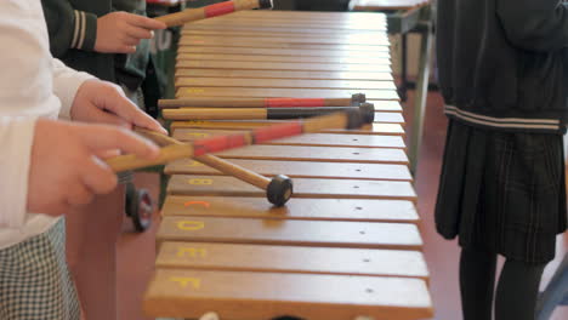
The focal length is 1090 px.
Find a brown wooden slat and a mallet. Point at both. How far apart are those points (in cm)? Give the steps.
Brown wooden slat: pixel (291, 258), depth: about 136.6 cm
Mallet: pixel (263, 113), depth: about 180.9 cm
Difference in the image plane: about 20.6 cm
Depth difference = 180.9 - 136.6 = 44.3 cm
Total distance = sqrt(difference in the image plane^2 + depth difference^2) = sqrt(20.6^2 + 44.3^2) = 48.9 cm
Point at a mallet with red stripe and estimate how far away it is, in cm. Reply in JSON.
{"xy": [239, 140], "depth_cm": 130.2}
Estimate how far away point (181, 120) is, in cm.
184.2
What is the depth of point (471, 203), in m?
2.37
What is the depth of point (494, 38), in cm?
223.8
